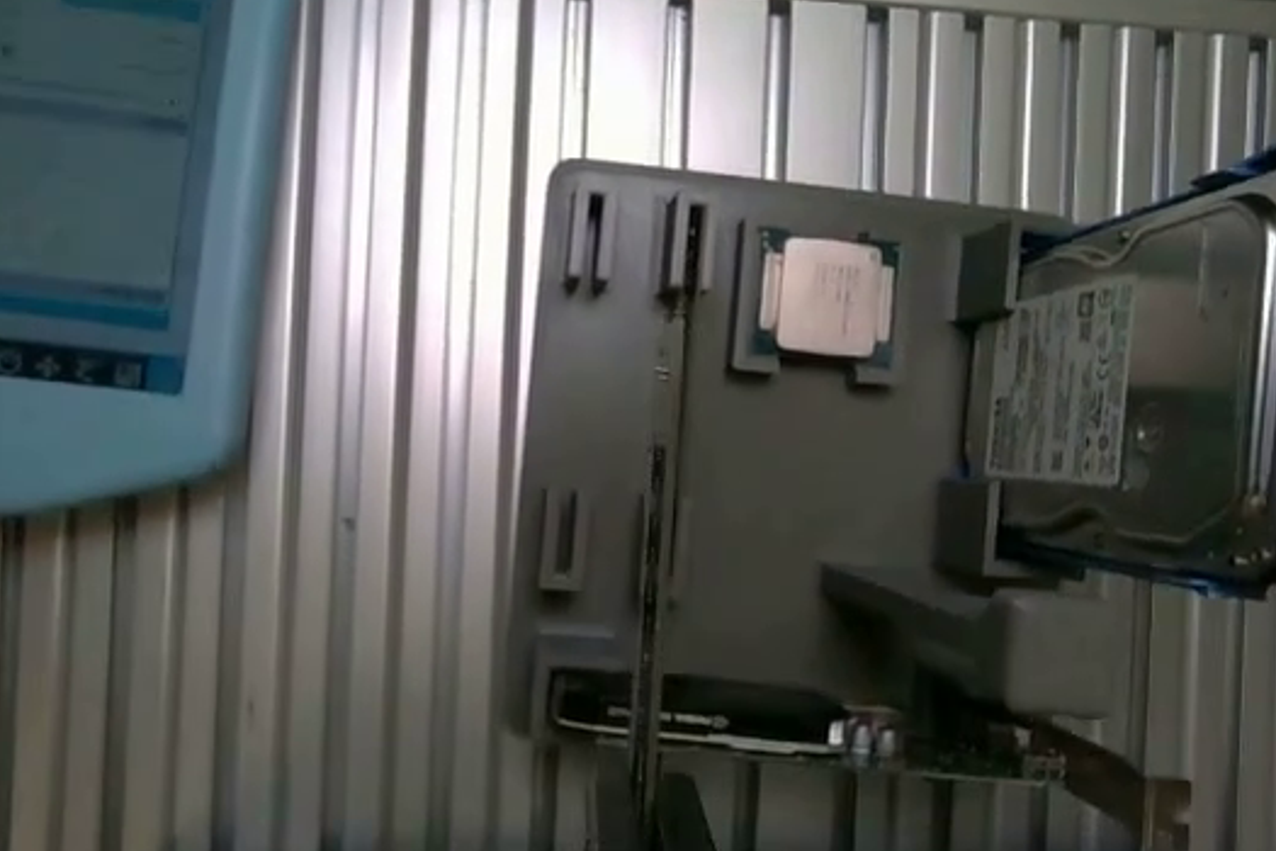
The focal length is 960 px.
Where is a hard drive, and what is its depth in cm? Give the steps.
Location: (1145, 431)
Endpoints: (1150, 210), (1150, 575)
Apparent span = 575 - 210 = 365 px
Real span ~ 10.5 cm
Depth = focal length * real span / apparent span = 960 * 10.5 / 365 = 27.6 cm
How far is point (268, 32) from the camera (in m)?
0.327
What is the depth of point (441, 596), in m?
0.364
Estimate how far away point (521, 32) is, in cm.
37.0
